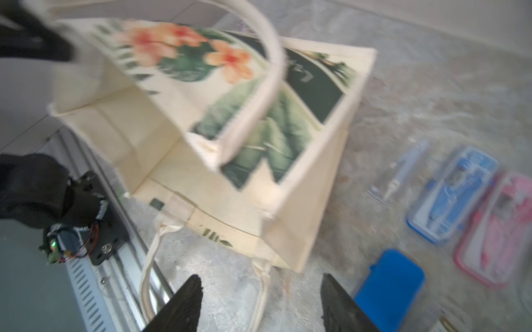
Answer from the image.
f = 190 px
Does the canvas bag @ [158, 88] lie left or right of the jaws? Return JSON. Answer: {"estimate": "left"}
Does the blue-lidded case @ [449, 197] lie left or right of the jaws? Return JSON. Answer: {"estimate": "right"}
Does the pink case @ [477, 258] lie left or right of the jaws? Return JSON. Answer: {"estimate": "right"}
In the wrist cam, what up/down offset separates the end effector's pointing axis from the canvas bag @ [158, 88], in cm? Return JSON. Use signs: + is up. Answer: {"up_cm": 7.9}
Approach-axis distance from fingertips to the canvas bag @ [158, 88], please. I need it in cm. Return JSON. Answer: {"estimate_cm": 8.4}
